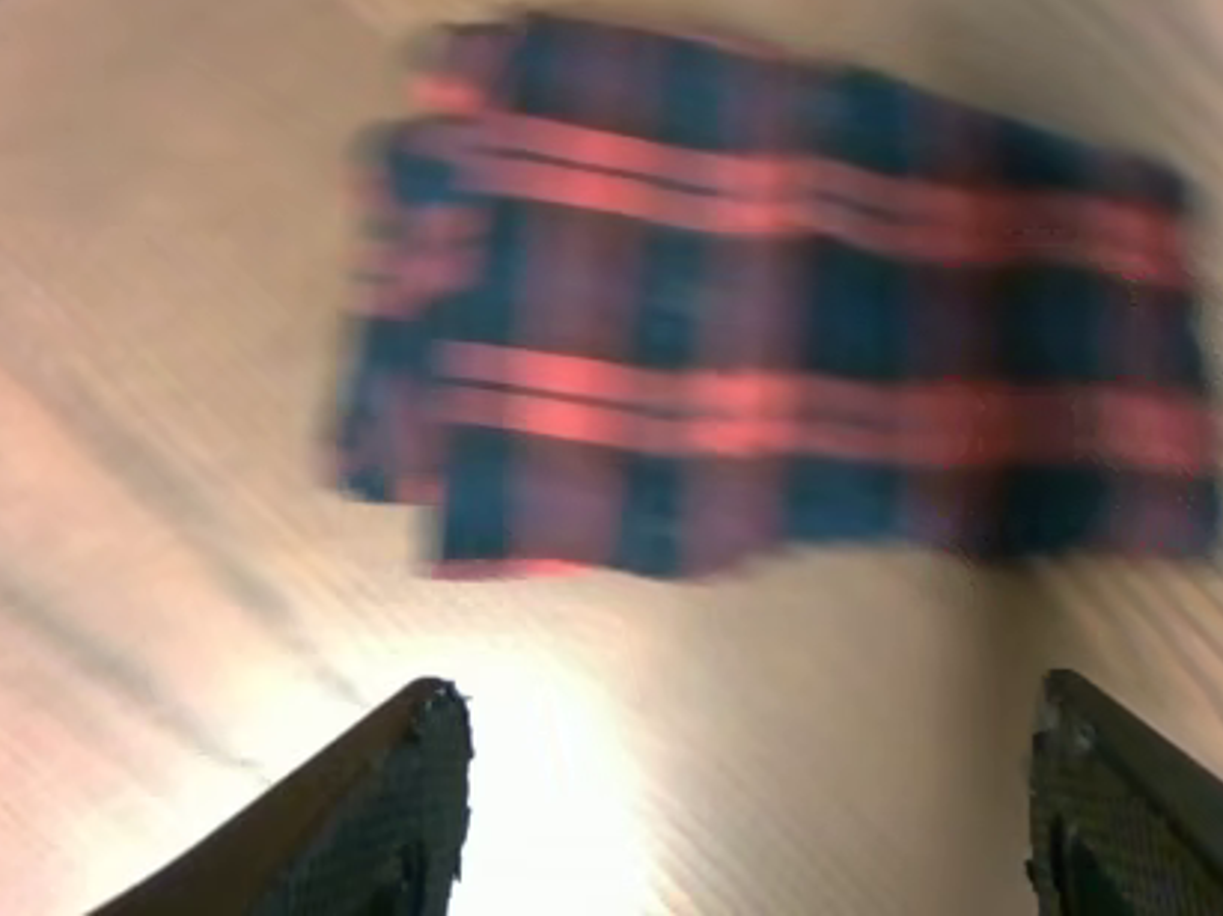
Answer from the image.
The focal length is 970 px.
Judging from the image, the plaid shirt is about 0.33 m long.
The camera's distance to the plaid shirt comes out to 0.38 m.
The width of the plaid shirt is 0.20 m.
